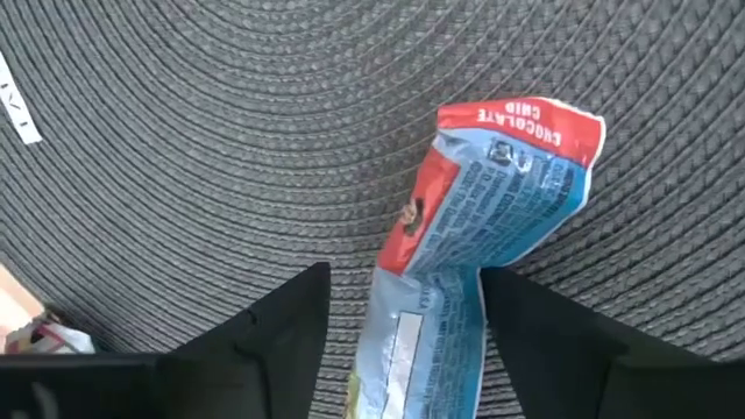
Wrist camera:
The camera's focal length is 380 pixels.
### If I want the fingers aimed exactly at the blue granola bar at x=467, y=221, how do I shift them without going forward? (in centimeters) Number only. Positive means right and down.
(1.1, -2.4)

